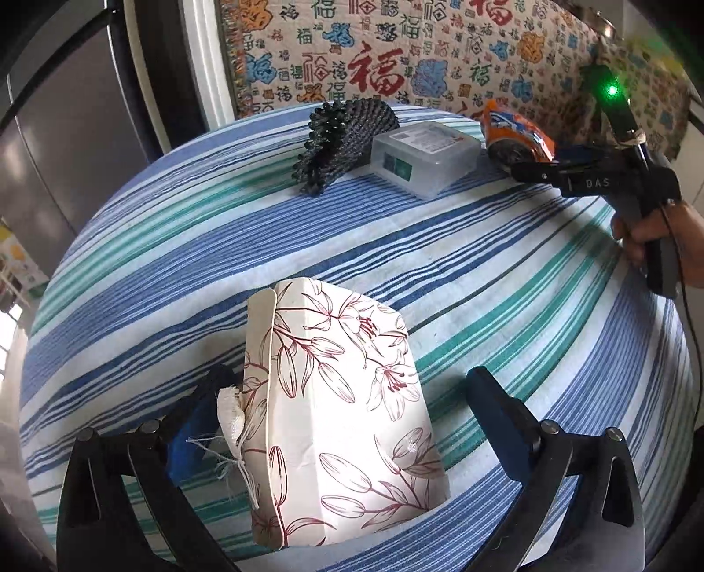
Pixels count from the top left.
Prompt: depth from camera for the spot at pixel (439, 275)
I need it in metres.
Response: Roughly 0.145 metres from the viewpoint.

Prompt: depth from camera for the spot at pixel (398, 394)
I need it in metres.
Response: Roughly 0.084 metres from the viewpoint.

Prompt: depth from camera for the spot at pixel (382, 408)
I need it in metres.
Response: Roughly 0.077 metres from the viewpoint.

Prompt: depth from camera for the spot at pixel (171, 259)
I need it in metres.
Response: Roughly 0.151 metres from the viewpoint.

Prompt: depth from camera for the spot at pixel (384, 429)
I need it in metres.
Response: Roughly 0.073 metres from the viewpoint.

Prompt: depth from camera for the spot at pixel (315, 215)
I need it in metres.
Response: Roughly 0.173 metres from the viewpoint.

